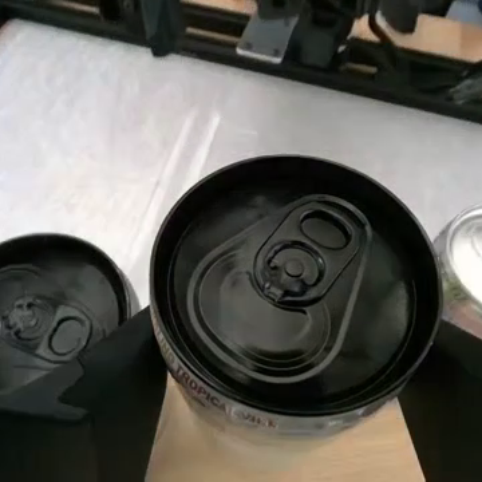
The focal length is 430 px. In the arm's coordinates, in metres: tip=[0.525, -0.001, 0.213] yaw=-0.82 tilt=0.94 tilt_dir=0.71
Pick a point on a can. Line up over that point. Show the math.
Can: pixel (295, 301)
Spot straight below the gripper: (268, 321)
Error right in the image ≈ 0.001 m
Error up in the image ≈ -0.009 m (measured parallel to the ground, though from here the point appears above the landing spot)
Image right, in the arm's axes = (cos(yaw), sin(yaw)) = (cos(-0.82), sin(-0.82)) = (0.682, -0.731)
Image up, in the arm's axes = (-sin(yaw), cos(yaw)) = (0.731, 0.682)
Move = error right × image right + error up × image up = 0.001 × (0.682, -0.731) + (-0.009) × (0.731, 0.682) = (-0.006, -0.007) m
Target = tip + move = (0.525, -0.001) + (-0.006, -0.007) = (0.519, -0.008) m
Length of the move = √((-0.006)² + (-0.007)²) = 0.009 m
Lined up before the move (within 0.02 m)? 0.009 < 0.02, so yes
